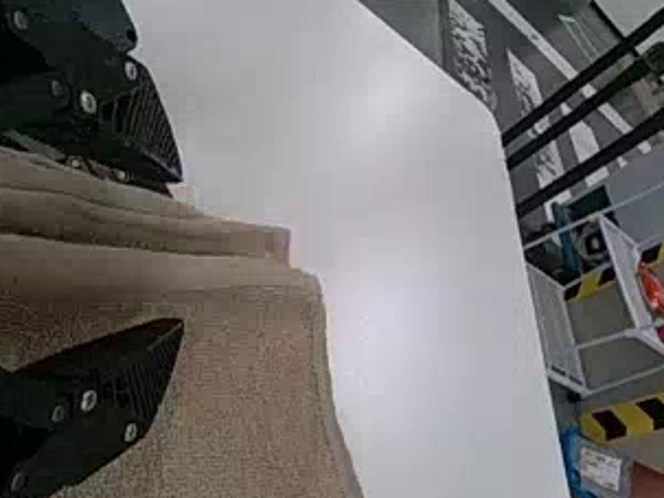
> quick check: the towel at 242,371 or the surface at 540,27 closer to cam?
towel at 242,371
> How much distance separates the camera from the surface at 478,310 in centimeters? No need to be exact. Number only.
44
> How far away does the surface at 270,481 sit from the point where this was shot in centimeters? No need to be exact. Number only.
25
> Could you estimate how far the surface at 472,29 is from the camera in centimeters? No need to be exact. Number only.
364
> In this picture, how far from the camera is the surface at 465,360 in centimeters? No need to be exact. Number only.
40
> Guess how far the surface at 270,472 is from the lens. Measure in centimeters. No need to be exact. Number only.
26
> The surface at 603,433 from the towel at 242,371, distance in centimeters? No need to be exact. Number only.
210
